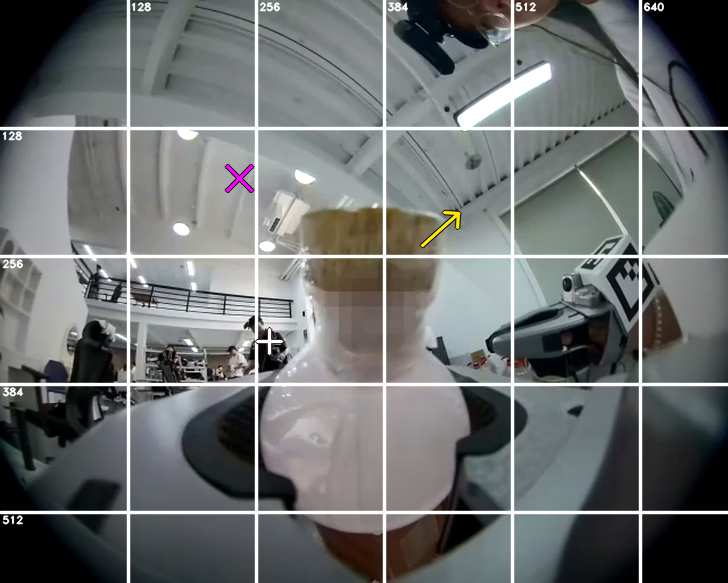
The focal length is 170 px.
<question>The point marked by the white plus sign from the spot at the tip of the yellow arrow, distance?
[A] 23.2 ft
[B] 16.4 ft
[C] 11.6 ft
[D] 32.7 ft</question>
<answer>C</answer>
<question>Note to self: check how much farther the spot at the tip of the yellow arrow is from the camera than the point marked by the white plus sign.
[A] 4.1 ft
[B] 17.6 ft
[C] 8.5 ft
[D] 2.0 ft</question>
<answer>D</answer>
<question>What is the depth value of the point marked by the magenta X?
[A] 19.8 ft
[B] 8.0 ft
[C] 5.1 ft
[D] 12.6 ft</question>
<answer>D</answer>
